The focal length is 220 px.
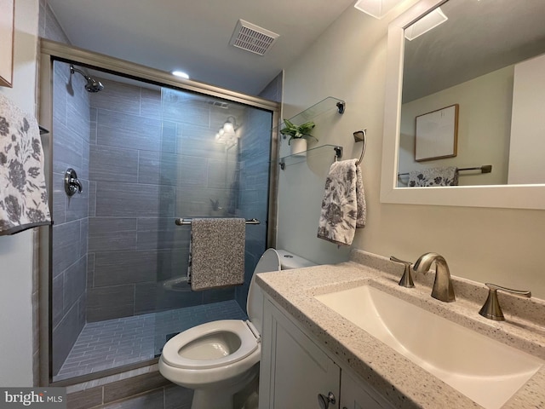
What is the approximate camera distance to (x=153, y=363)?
1448 mm

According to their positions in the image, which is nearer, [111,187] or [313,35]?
[313,35]

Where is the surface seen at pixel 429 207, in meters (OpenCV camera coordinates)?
(0.57, 0.01, 0.79)

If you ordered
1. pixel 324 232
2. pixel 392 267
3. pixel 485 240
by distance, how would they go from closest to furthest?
pixel 485 240
pixel 392 267
pixel 324 232

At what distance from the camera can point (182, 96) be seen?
60.1 inches

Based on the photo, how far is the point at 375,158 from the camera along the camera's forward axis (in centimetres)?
99

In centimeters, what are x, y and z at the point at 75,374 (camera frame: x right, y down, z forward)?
(-121, 104, 133)

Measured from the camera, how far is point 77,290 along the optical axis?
1.73 m

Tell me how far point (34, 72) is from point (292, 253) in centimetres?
175

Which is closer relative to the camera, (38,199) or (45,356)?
(38,199)

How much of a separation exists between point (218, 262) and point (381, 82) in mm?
1419

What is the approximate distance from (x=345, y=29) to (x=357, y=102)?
45 centimetres

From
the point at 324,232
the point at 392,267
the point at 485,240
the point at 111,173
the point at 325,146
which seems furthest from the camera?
the point at 111,173

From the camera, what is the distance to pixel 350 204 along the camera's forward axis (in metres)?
0.98

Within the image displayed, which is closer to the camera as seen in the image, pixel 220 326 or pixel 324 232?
pixel 324 232

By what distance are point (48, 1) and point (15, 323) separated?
5.41 feet

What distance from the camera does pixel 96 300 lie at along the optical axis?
6.49 ft

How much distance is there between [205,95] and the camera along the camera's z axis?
157cm

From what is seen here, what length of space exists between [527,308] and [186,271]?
5.30ft

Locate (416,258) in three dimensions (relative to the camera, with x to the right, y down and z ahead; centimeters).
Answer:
(54, 20, 82)

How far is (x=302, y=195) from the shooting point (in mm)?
1474

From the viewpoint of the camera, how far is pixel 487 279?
2.12 feet

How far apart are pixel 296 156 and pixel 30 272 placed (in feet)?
5.28
